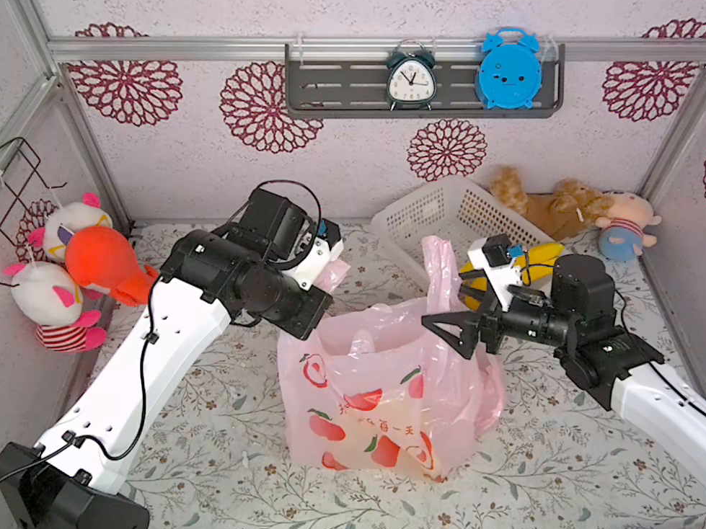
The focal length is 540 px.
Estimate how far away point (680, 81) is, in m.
1.02
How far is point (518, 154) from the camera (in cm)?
115.7
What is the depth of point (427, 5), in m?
0.91
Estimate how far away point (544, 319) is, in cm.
66.3
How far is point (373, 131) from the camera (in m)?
1.11
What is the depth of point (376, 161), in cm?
116.8
